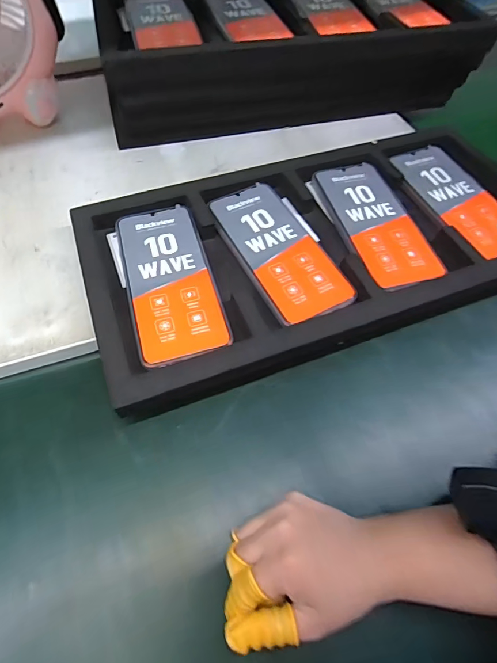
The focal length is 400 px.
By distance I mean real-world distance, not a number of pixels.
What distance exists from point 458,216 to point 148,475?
40.1 centimetres

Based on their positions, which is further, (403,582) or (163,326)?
(163,326)

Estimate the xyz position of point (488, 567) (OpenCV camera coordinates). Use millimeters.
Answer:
(149, 144, 289)

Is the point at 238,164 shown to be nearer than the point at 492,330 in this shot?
No

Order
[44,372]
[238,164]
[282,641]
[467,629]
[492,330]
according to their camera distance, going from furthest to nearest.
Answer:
[238,164] → [492,330] → [44,372] → [467,629] → [282,641]

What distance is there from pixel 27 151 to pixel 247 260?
1.117 ft

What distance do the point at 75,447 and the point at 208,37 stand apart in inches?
18.02

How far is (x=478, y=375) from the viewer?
394 mm

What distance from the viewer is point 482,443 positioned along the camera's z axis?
377 millimetres

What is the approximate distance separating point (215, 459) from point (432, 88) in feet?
1.90

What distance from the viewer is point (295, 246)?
1.312ft

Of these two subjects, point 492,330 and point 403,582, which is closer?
point 403,582

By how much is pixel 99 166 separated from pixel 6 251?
0.16 meters

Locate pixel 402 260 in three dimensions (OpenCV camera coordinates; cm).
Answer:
(14.8, -7.3, 40.0)

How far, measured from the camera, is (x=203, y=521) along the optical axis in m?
0.33

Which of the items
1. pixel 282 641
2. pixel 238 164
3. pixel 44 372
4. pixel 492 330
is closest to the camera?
pixel 282 641

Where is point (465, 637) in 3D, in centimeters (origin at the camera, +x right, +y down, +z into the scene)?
(13.6, 19.1, 29.8)

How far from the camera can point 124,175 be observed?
0.46 meters

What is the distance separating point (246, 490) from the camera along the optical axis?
340 millimetres

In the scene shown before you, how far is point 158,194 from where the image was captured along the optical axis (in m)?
0.41

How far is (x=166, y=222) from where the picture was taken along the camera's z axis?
40.0cm

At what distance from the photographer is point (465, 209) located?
44.0cm

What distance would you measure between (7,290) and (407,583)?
1.289 feet
